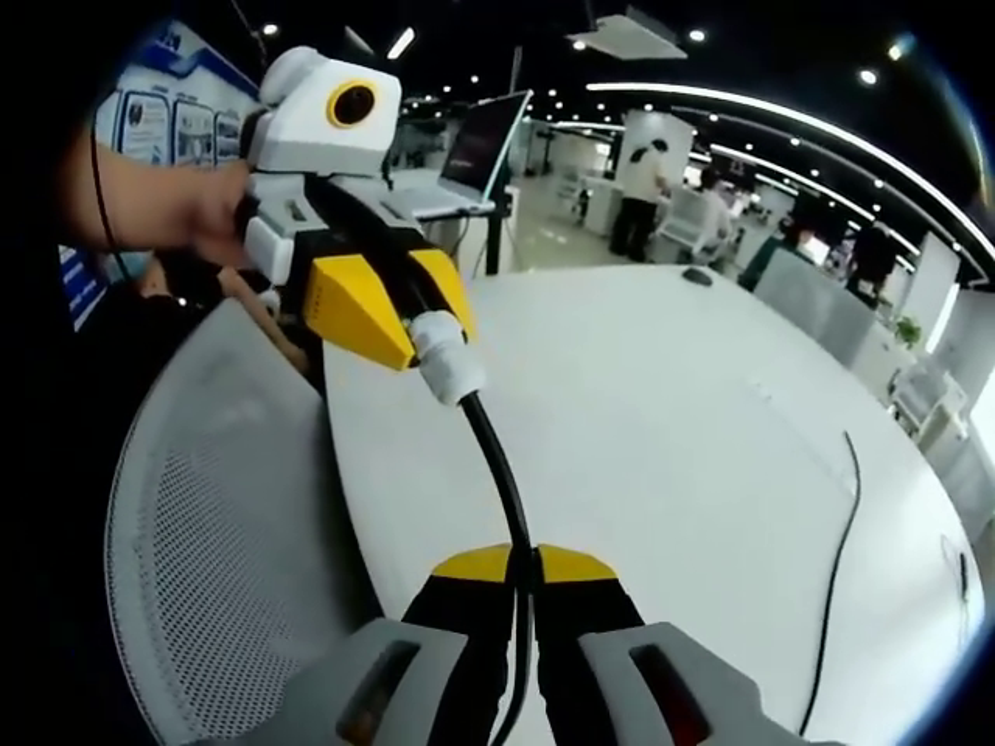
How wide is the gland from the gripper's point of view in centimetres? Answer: 1.8 cm
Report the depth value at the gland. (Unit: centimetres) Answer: 10.3 cm
